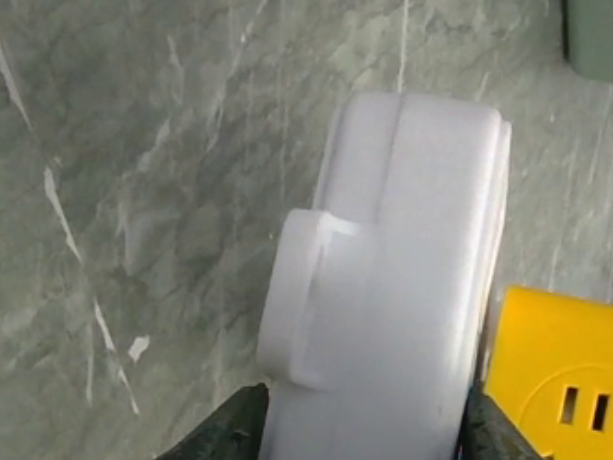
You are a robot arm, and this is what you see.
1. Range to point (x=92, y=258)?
It's 234 mm away.
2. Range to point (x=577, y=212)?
It's 556 mm away.
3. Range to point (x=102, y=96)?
It's 231 mm away.
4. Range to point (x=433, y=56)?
It's 368 mm away.
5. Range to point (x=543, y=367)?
It's 156 mm away.
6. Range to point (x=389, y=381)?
It's 120 mm away.
